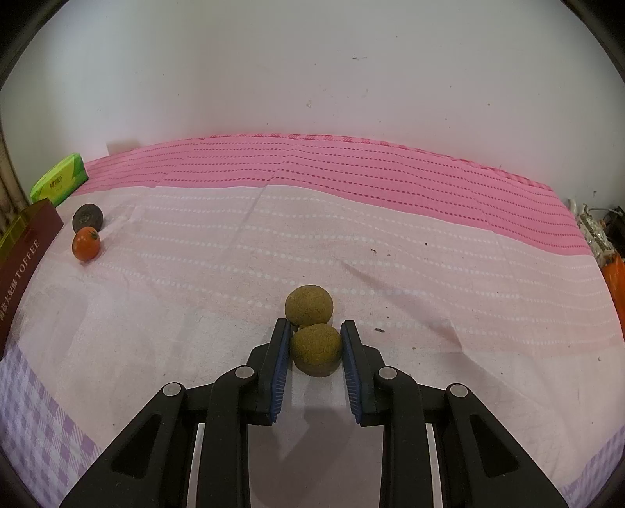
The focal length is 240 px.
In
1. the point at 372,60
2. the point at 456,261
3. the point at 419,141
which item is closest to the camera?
the point at 456,261

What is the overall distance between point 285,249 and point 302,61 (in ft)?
0.863

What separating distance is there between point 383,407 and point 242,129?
0.379m

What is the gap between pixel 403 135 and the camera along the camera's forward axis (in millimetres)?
289

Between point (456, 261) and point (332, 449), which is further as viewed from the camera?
point (456, 261)

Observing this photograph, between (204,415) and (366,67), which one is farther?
(366,67)

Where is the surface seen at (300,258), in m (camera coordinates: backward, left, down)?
(-0.162, 0.009, -0.004)

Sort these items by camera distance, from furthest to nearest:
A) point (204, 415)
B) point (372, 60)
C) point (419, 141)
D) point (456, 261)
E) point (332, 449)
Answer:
point (419, 141) → point (372, 60) → point (456, 261) → point (332, 449) → point (204, 415)

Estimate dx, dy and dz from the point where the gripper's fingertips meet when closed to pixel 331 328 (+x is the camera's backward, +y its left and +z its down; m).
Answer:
(0.017, -0.007, -0.006)

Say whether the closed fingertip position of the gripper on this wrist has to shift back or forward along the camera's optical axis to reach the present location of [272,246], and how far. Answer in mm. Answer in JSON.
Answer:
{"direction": "forward", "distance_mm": 39}

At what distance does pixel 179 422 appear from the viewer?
5.3cm

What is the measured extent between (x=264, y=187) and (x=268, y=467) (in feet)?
0.711

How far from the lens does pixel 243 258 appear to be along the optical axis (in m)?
0.162

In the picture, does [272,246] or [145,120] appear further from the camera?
[145,120]

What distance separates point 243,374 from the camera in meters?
0.076

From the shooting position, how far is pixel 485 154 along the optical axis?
0.271 meters

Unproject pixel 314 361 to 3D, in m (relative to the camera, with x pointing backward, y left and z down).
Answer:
(-0.103, 0.000, 0.044)

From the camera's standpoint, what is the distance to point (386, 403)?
67mm

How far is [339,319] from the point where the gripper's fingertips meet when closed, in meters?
0.015

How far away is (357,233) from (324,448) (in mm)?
145

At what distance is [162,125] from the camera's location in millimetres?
313

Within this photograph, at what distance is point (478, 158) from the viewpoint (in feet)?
0.921

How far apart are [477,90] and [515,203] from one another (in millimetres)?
165

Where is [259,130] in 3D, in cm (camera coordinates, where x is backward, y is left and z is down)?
(-31.6, 8.1, -20.1)

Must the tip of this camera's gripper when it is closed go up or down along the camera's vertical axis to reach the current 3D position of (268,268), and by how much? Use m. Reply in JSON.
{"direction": "up", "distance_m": 0.034}

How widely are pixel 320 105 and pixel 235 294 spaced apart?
279mm

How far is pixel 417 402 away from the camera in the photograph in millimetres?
61
